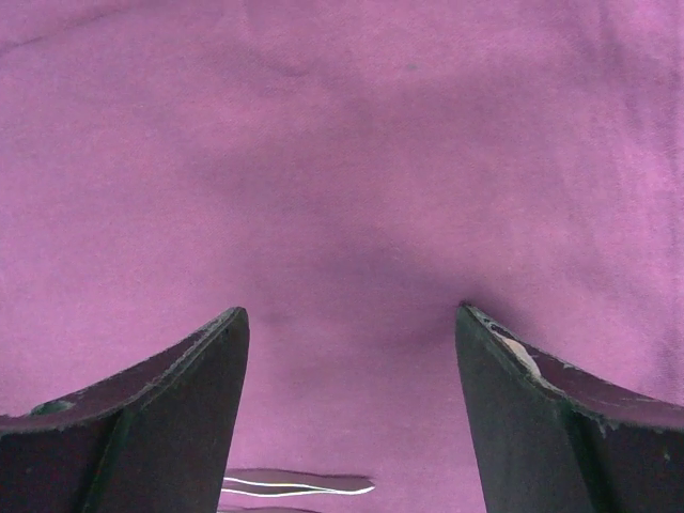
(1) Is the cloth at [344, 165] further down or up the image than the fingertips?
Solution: Up.
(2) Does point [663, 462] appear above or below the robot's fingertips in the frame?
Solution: Below.
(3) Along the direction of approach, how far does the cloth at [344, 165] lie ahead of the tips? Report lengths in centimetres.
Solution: About 2.8 cm.
